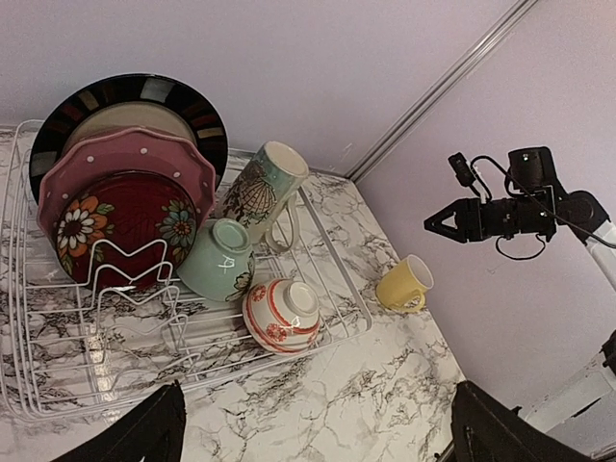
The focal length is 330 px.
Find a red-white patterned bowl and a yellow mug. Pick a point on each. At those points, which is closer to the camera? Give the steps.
Red-white patterned bowl: at (279, 307), depth: about 38.9 cm
Yellow mug: at (409, 279), depth: about 59.7 cm
Depths: 38.9 < 59.7
Closer to the camera: red-white patterned bowl
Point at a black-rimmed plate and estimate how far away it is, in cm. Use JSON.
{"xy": [167, 93], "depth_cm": 26.6}
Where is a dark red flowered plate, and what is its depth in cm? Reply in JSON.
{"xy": [131, 209], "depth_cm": 29.2}
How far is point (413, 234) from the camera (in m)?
0.849
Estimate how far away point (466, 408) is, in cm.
8.2
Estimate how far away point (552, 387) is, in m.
0.570
